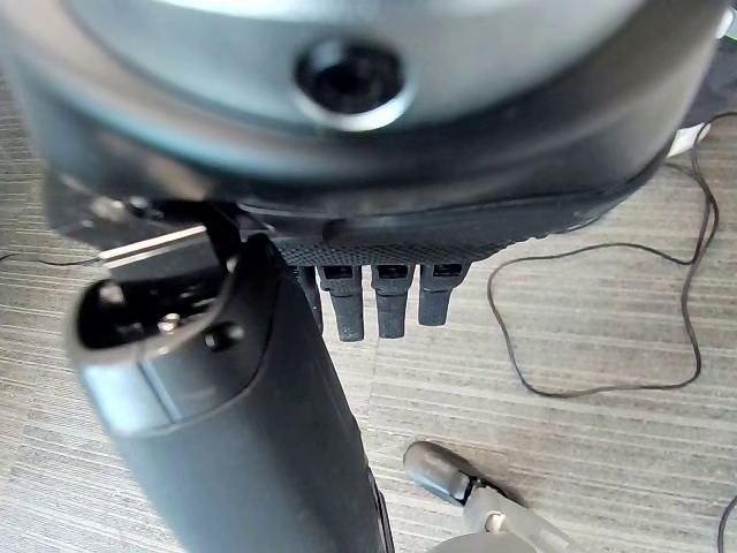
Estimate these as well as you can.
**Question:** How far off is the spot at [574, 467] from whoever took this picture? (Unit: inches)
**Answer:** about 22.3 in

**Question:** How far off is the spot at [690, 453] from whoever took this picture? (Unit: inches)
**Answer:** about 21.1 in

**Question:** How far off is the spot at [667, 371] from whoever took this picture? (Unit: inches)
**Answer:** about 22.1 in

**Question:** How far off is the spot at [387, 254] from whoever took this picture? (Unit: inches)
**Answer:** about 3.4 in

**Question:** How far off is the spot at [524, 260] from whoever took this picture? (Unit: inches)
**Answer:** about 25.2 in

